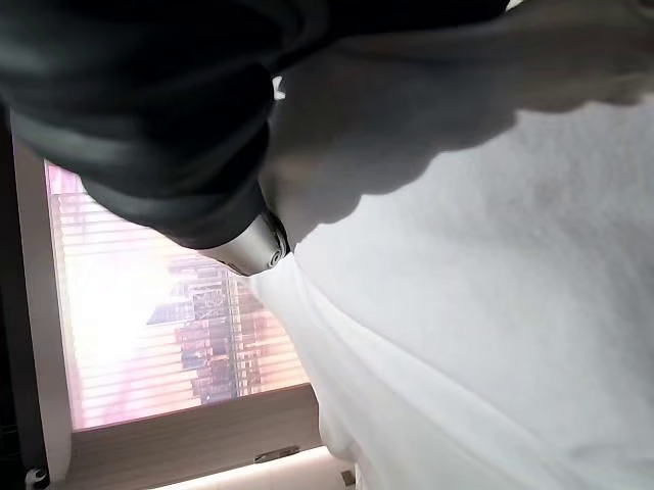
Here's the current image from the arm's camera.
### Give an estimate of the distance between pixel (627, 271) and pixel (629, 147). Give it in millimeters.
About 41 millimeters, straight-line.

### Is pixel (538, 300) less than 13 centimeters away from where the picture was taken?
yes

